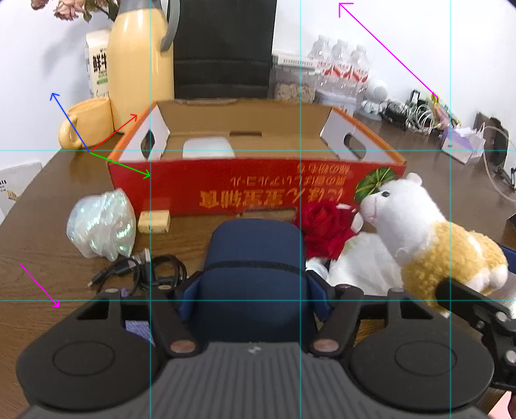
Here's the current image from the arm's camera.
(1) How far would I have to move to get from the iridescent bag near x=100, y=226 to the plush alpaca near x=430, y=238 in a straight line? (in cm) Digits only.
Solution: 24
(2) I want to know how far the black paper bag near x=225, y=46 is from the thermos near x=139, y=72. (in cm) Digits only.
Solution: 22
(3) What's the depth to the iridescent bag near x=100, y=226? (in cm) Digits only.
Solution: 16
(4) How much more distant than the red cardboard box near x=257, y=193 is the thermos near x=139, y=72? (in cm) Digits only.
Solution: 11
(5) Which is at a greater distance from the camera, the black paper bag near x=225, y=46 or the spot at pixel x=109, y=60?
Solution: black paper bag near x=225, y=46
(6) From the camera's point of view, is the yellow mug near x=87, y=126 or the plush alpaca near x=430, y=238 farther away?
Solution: yellow mug
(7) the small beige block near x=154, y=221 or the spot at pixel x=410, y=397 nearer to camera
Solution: spot at pixel x=410, y=397
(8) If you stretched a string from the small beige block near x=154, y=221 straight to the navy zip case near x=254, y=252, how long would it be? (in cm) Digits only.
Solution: 13
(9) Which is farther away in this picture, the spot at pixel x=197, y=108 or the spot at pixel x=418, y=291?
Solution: spot at pixel x=197, y=108
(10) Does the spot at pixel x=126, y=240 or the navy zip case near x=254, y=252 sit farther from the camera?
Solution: spot at pixel x=126, y=240
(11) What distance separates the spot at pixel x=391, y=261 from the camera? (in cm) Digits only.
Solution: 21
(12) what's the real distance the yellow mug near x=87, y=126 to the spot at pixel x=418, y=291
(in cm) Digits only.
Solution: 52
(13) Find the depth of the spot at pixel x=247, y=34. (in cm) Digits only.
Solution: 46
